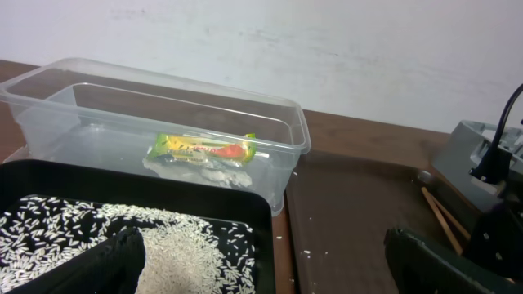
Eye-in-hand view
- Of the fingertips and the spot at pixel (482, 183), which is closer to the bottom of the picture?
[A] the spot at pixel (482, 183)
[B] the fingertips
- [B]
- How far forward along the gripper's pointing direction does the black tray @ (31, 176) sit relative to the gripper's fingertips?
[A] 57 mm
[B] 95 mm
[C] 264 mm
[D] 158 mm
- [D]
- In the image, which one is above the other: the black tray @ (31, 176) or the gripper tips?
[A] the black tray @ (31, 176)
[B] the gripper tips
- [A]
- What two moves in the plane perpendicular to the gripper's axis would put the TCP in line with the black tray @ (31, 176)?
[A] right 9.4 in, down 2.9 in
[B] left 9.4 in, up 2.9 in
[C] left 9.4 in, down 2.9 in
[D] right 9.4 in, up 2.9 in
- [C]
